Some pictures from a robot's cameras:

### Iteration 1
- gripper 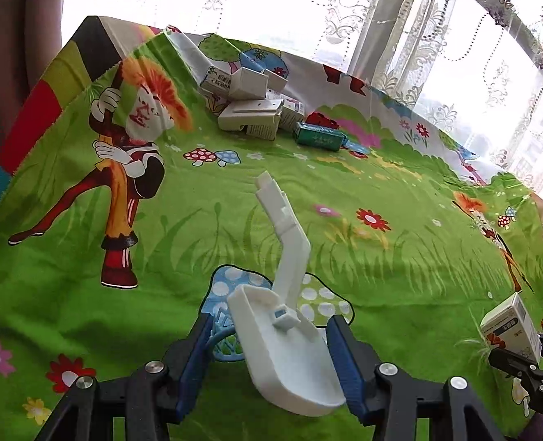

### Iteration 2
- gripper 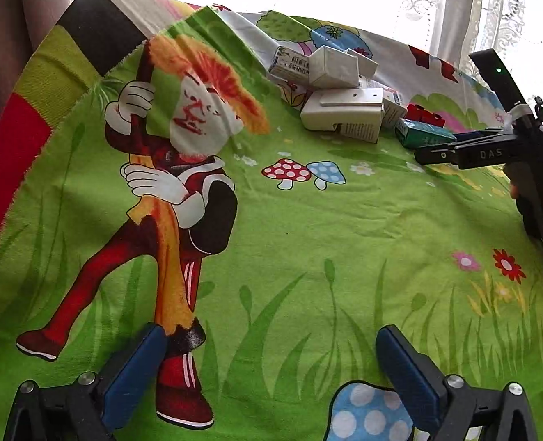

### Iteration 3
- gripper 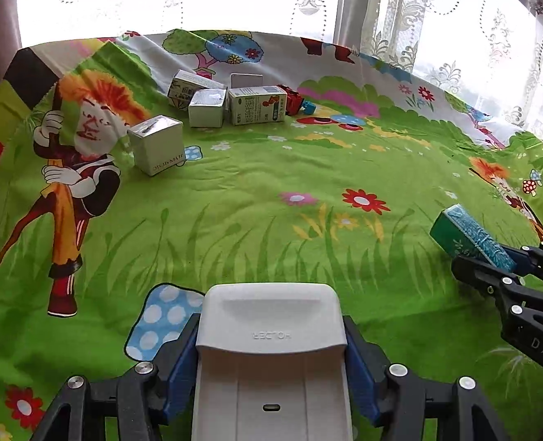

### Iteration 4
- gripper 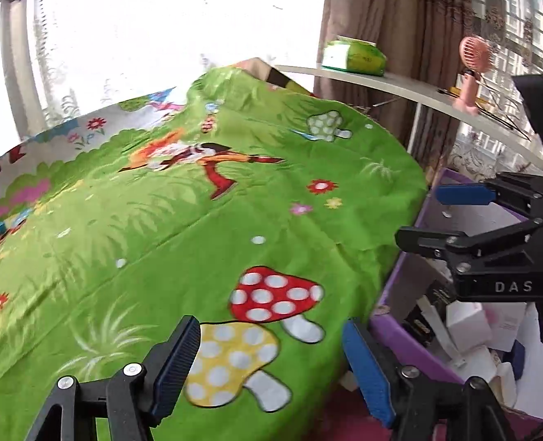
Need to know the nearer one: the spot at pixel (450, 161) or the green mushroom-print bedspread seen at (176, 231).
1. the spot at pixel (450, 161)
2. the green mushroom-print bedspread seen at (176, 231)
2
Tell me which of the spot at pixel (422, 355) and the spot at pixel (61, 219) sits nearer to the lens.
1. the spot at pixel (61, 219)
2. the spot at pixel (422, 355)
2
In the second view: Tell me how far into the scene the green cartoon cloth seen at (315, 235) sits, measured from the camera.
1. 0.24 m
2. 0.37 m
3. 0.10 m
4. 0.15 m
4
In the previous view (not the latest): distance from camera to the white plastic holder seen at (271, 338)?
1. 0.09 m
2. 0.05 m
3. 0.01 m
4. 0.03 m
1
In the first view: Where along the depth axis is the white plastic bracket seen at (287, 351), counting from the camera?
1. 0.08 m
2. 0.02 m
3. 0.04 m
1
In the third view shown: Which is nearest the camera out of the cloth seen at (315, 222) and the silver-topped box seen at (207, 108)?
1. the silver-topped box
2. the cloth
2
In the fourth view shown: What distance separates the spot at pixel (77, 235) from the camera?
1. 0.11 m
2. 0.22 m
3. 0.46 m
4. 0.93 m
2
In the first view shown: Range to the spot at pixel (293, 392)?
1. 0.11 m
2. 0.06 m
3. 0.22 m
2
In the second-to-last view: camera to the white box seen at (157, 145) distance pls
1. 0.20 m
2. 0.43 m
1
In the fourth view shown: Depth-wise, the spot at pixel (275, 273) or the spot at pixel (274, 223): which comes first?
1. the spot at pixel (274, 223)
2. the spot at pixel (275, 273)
2
